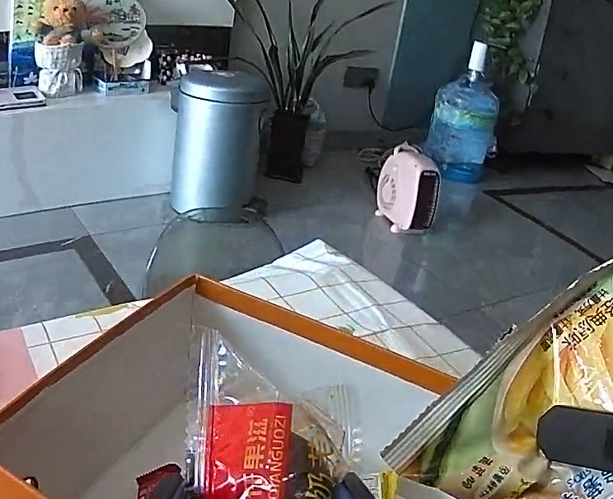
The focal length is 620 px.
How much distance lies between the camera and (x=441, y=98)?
8.033 ft

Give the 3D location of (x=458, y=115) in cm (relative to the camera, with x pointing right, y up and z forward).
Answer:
(61.3, 55.0, 240.2)

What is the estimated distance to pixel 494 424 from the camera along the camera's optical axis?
0.617 feet

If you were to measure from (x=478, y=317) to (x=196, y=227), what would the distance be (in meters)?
0.811

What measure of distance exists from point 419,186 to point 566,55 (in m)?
1.431

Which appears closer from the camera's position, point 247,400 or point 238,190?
point 247,400

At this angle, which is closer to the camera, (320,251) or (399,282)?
(320,251)

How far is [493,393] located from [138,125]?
66.92 inches

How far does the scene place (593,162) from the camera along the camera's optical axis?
3.400 meters

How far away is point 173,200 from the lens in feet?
5.911

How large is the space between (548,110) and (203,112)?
6.087 ft

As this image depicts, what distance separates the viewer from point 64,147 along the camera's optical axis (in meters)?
1.635

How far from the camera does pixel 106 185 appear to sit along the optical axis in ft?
5.778

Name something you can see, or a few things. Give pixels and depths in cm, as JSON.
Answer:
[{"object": "metal bin", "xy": [214, 138], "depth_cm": 167.8}, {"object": "chip bag", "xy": [553, 401], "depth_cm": 18.8}, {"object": "open orange box", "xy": [32, 452], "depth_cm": 30.2}, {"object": "small pink heater", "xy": [412, 191], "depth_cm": 185.9}, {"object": "red label", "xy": [256, 464], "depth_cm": 13.4}]

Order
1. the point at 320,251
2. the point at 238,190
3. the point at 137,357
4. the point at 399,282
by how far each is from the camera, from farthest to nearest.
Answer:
the point at 238,190
the point at 399,282
the point at 320,251
the point at 137,357

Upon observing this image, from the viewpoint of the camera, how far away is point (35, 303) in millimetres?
1280

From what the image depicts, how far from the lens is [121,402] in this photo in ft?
1.250

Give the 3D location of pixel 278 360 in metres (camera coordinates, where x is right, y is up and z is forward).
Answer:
(-0.019, -0.078, 0.426)
